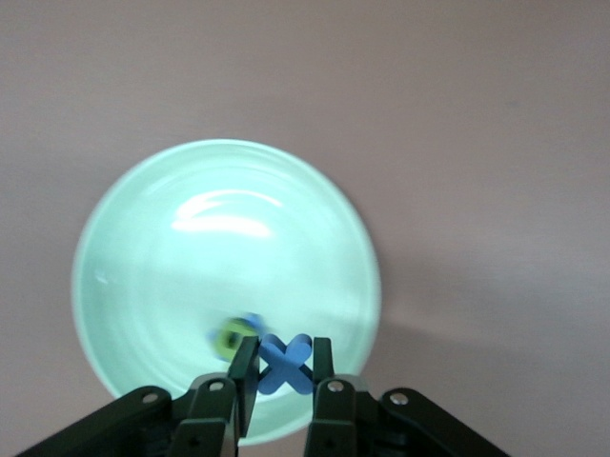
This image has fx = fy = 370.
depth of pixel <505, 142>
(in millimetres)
That's 255 mm.

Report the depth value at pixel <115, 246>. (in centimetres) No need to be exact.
It's 26 cm away.

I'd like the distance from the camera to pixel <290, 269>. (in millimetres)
It's about 260 mm away.

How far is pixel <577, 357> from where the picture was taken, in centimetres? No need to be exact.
That's 25 cm.

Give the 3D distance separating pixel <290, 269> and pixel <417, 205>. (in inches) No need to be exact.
Around 4 in.

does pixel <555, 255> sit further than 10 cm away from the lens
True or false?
True

